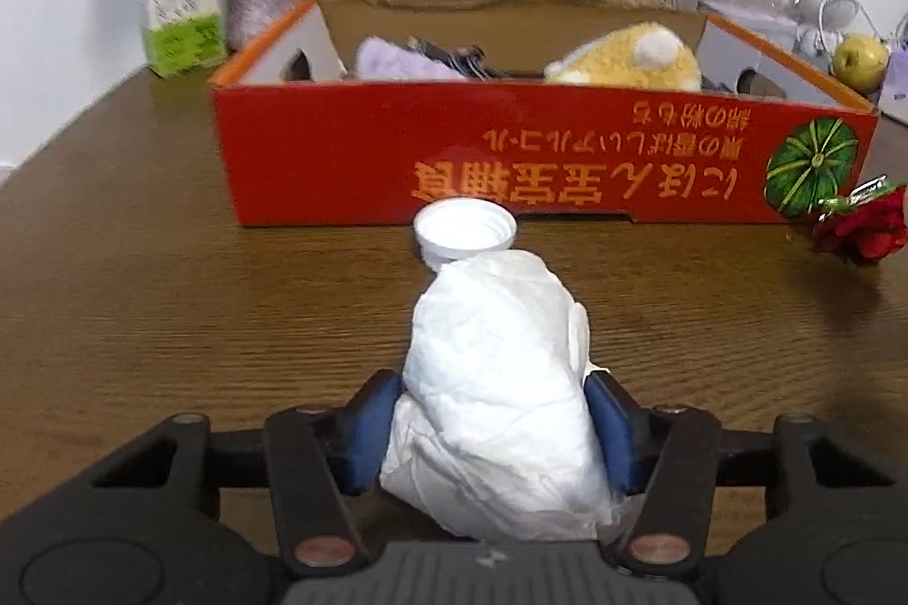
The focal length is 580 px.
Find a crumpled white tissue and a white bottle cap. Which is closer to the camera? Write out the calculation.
Crumpled white tissue: pixel (498, 385), depth ≈ 12.6 cm
White bottle cap: pixel (465, 231), depth ≈ 22.7 cm
Depths: 12.6 < 22.7
Answer: crumpled white tissue
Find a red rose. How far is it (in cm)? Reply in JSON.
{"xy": [870, 228], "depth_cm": 23.8}
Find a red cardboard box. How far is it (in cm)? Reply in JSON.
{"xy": [544, 162], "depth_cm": 24.5}
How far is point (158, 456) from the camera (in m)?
0.080
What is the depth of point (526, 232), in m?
0.259
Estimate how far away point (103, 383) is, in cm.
16.7
